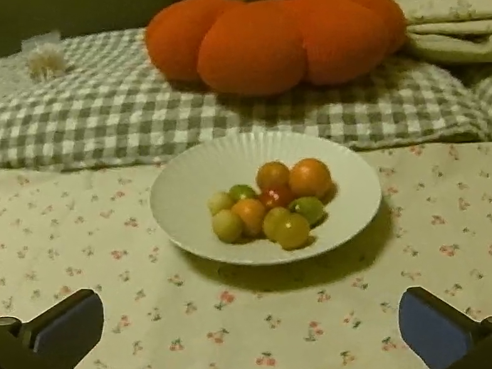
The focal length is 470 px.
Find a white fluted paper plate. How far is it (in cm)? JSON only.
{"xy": [218, 164], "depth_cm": 48.2}
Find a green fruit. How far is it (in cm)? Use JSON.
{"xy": [308, 207], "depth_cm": 39.7}
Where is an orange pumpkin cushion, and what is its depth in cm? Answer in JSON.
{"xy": [242, 40], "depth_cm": 51.4}
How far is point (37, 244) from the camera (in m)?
0.446
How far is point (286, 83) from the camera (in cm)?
52.7
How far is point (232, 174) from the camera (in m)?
0.480
